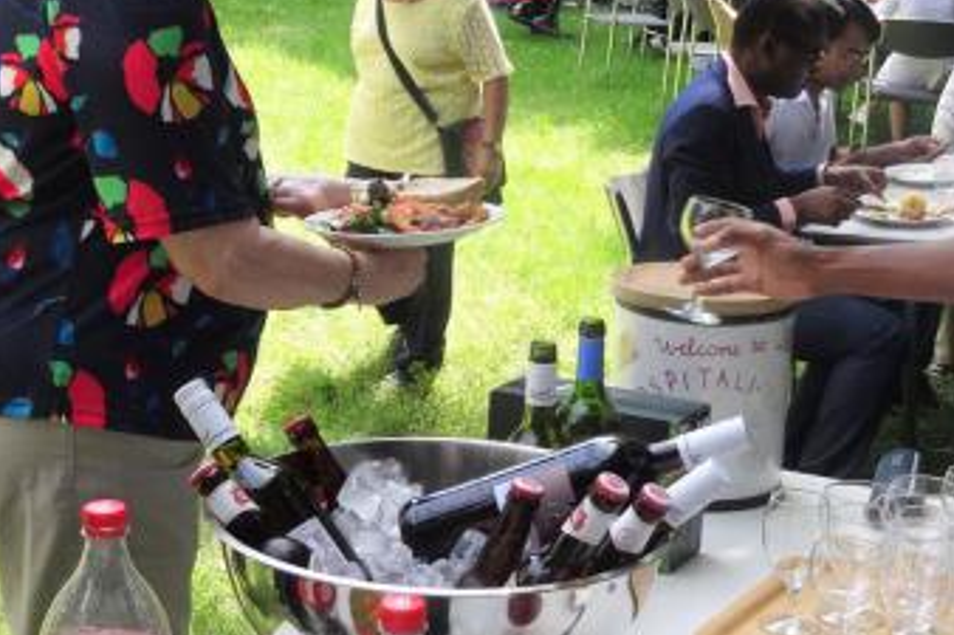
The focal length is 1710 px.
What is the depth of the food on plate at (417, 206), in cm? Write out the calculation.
Opposite edges: (324, 215), (491, 209)
Actual size ≈ 35.1 cm
Size in the image = √((491 − 324)² + (215 − 209)²) = 167 px
Depth = focal length × actual size ÷ size in the image = 1710 × 35.1 ÷ 167 = 359.4 cm
